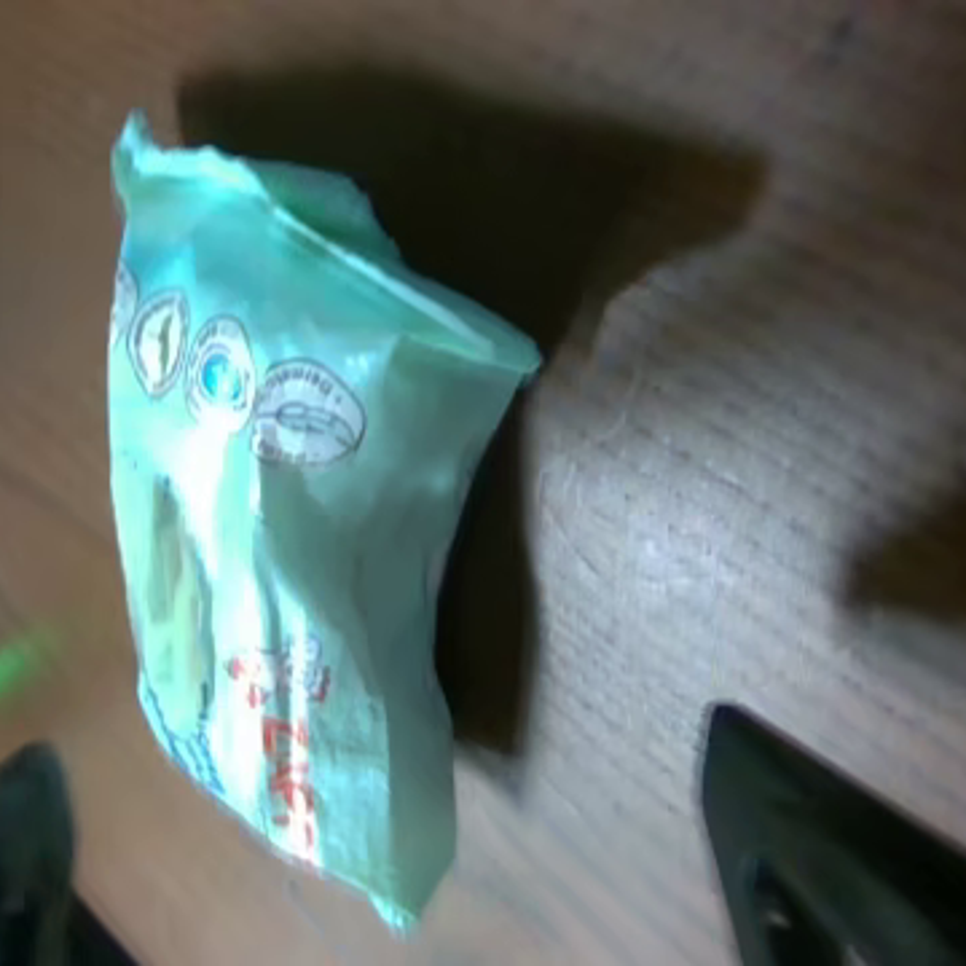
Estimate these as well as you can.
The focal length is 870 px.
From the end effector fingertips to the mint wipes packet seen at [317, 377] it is 48 millimeters.
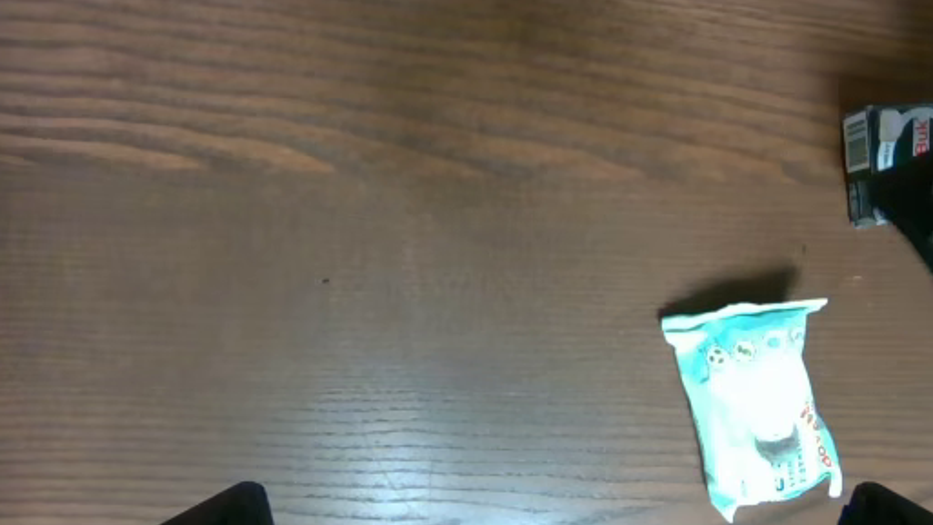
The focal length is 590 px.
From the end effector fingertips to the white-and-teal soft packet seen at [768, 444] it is 256 millimeters.
